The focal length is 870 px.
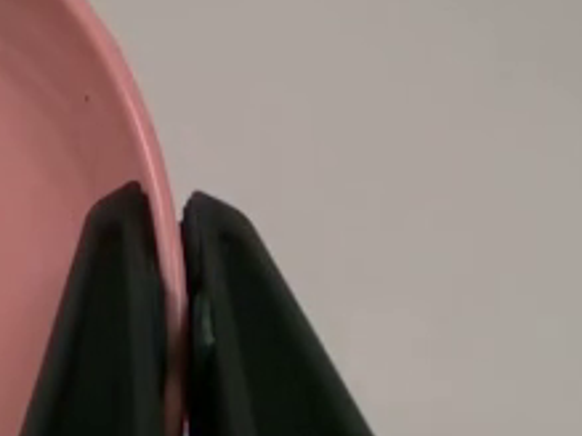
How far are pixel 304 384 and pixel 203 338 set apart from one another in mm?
13

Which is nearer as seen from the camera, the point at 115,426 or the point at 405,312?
the point at 115,426

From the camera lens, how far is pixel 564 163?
1.660ft

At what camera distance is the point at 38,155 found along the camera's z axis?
13.7 cm

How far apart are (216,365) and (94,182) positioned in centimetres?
4.9

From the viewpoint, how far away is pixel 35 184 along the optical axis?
13.6 cm

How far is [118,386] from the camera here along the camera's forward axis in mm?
85

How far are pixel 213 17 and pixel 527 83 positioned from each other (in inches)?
8.53

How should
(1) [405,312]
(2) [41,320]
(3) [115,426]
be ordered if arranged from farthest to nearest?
(1) [405,312]
(2) [41,320]
(3) [115,426]

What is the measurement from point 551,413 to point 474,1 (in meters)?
0.318

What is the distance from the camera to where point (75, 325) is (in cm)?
9.1

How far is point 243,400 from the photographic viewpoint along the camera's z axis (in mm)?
86

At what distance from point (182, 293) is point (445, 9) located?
1.785 feet

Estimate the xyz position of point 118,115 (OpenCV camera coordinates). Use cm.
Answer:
(-2.5, -1.4, 12.2)

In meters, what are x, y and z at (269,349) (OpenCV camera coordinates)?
(-0.003, 0.014, 0.094)

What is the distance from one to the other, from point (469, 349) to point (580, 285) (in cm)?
6.5

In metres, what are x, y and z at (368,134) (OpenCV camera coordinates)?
(0.041, -0.048, 0.532)

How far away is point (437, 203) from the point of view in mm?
491

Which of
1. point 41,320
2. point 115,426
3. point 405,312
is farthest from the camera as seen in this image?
point 405,312

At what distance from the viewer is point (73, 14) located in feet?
0.398

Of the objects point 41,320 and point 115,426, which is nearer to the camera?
point 115,426

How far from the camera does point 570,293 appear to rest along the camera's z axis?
44.4cm
